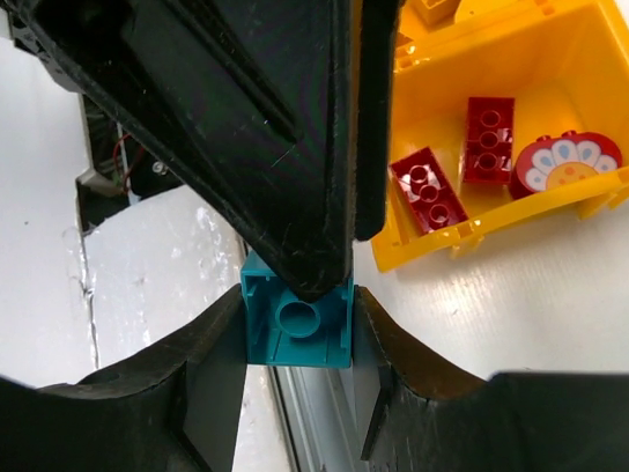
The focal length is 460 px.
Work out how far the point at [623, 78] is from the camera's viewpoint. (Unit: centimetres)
25.5 centimetres

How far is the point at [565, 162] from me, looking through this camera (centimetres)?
28.8 centimetres

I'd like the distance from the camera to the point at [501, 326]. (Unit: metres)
0.308 metres

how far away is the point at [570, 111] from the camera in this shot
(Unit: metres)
0.320 metres

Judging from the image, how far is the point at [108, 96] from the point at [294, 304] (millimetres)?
73 millimetres

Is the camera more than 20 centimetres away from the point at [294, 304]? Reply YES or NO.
NO

